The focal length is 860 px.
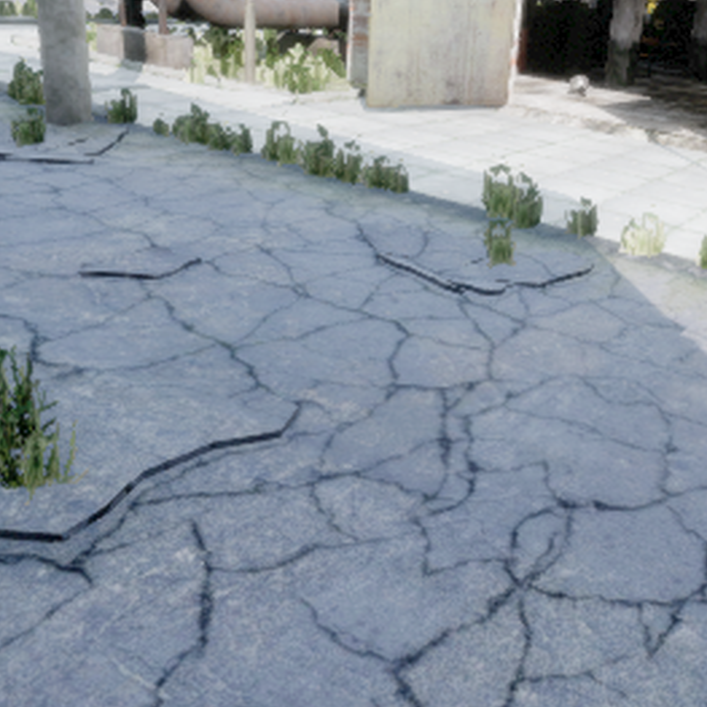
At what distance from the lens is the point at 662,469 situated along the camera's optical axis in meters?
4.24

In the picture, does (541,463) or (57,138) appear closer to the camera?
(541,463)

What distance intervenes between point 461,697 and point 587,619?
62cm

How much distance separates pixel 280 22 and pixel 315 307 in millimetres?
13017

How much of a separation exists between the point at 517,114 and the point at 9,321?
34.6 ft

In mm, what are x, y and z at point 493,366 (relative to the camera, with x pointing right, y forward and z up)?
(889, 5318, -78)

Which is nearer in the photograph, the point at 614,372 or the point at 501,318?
the point at 614,372

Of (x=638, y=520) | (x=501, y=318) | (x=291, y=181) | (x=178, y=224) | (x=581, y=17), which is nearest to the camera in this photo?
(x=638, y=520)

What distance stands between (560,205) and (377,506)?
19.2 ft

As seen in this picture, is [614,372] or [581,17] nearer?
[614,372]

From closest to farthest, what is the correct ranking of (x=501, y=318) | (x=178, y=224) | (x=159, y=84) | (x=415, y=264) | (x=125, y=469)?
(x=125, y=469), (x=501, y=318), (x=415, y=264), (x=178, y=224), (x=159, y=84)

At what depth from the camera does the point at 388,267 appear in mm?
6945

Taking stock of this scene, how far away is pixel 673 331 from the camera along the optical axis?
587 centimetres

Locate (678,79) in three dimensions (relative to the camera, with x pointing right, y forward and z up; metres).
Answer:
(8.67, 21.35, 7.38)

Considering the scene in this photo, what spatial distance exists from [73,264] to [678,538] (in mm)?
4791

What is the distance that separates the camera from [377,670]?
3129 mm

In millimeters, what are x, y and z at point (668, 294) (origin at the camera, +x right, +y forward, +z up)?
(2537, 6570, 474)

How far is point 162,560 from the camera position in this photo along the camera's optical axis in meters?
3.72

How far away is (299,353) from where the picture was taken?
5.46 meters

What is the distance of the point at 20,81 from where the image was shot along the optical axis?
12597 millimetres

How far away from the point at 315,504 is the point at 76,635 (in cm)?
107

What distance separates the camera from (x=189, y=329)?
577 cm

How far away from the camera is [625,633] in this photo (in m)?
3.22
